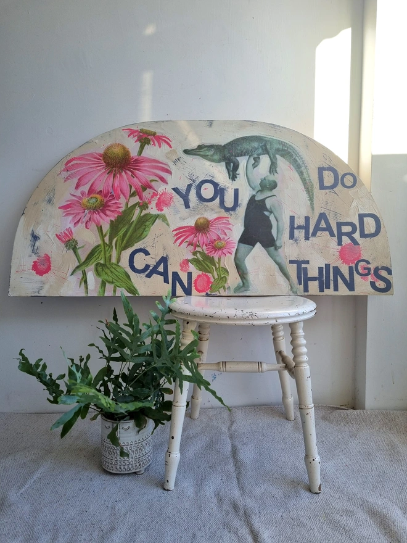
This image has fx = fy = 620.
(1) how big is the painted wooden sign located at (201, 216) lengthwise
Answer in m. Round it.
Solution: 1.0 metres
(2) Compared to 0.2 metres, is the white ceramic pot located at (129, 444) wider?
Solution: nope
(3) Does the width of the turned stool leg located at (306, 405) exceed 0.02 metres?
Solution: yep
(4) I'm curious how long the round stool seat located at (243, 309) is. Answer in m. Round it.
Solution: 0.3 metres
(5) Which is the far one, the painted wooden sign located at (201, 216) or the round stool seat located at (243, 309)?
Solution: the painted wooden sign
